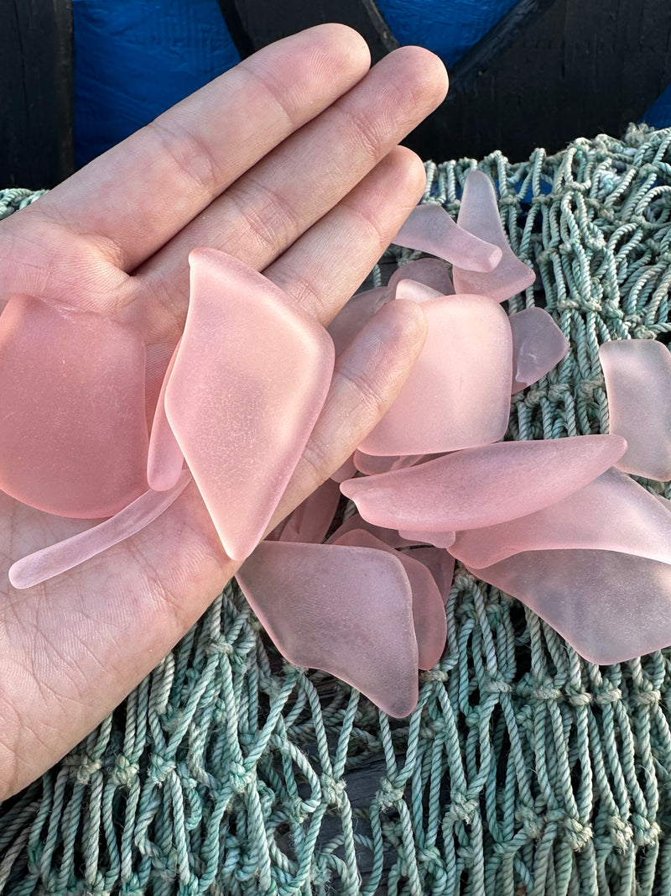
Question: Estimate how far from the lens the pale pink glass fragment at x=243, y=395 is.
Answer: ~24.2 centimetres

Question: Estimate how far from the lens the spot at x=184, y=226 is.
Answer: ~28.2 centimetres

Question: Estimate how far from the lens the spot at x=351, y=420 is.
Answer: ~25.4 centimetres

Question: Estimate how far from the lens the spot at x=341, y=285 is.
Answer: ~27.6 centimetres

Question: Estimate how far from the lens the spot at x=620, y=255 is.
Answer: ~28.2 centimetres

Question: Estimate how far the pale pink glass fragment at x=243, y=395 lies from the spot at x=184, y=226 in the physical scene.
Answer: ~6.0 centimetres

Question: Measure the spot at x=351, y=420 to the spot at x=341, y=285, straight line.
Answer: ~3.8 centimetres

